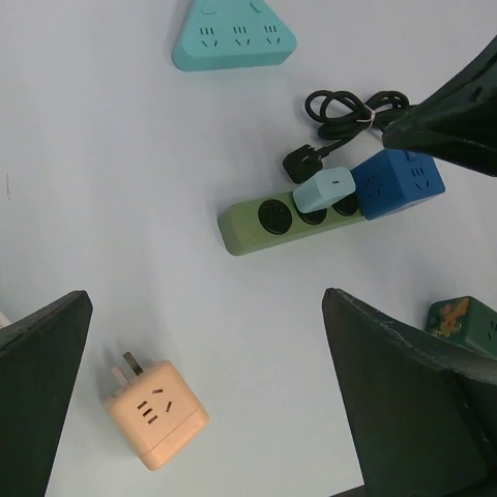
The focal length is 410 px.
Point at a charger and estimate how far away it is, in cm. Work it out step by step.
Pixel: (154, 409)
Edge pixels: (119, 427), (183, 381)
Size in the image = √((183 - 119)² + (427 - 381)²) = 79 px
Actual size ≈ 5.7 cm
Depth = focal length · actual size / size in the image = 410 · 5.7 / 79 = 29.6 cm
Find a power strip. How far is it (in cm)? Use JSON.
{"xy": [228, 33], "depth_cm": 44.9}
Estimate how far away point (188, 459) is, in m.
0.34
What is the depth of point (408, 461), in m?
0.09
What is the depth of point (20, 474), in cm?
9.6
